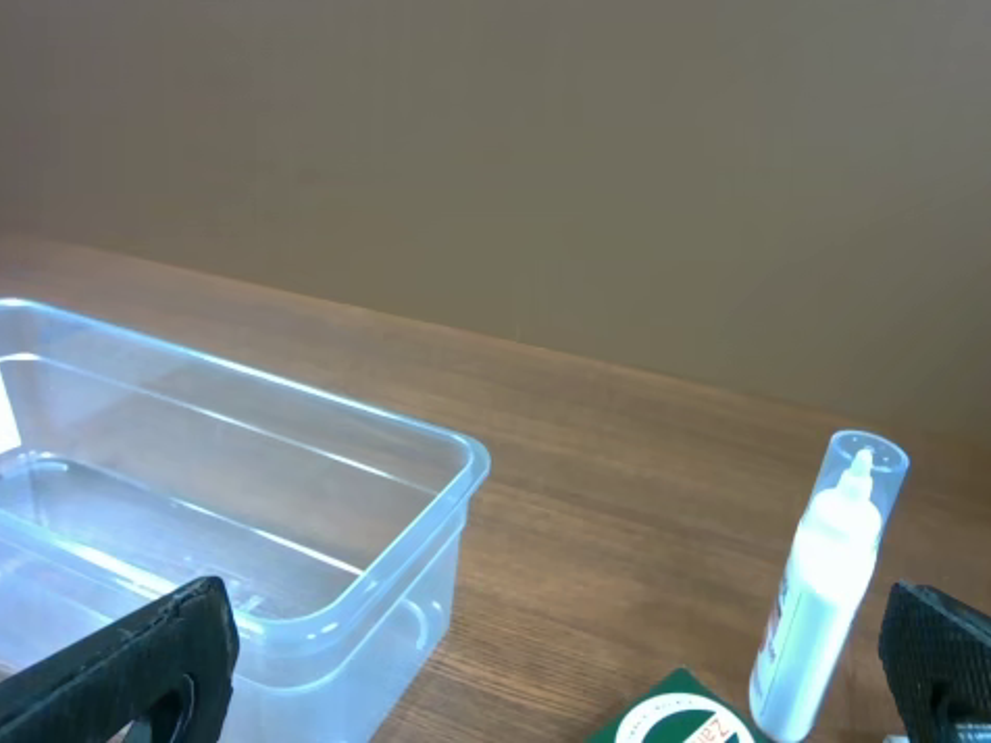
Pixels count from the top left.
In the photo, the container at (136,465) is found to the left of the gripper.
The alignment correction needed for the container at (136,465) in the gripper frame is 10 in left and 6 in down.
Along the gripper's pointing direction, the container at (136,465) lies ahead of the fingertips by 10 in.
